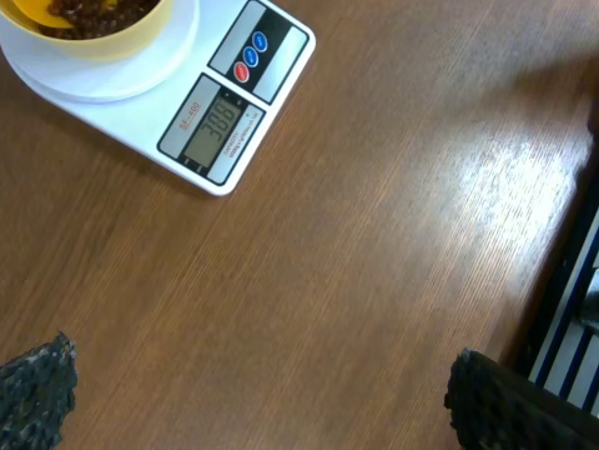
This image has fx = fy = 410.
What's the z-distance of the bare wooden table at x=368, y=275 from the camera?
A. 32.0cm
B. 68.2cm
A. 32.0cm
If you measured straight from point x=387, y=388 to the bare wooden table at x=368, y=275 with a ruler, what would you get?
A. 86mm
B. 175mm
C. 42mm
A. 86mm
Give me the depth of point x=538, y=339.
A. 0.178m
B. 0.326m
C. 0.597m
B. 0.326m
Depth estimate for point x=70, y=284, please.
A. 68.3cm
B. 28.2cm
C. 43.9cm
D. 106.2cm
B. 28.2cm
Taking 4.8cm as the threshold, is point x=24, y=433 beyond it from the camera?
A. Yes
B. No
A. Yes
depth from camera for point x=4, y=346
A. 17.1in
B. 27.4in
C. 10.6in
C. 10.6in
